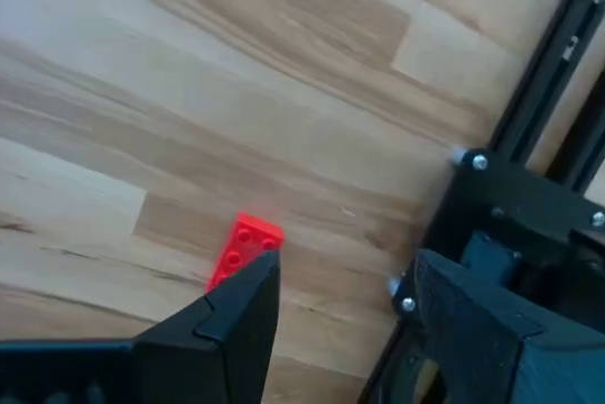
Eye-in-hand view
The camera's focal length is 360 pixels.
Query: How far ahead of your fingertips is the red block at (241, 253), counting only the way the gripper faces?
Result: ~122 mm
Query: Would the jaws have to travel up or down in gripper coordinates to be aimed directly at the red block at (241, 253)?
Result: down
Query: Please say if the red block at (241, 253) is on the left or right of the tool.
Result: left
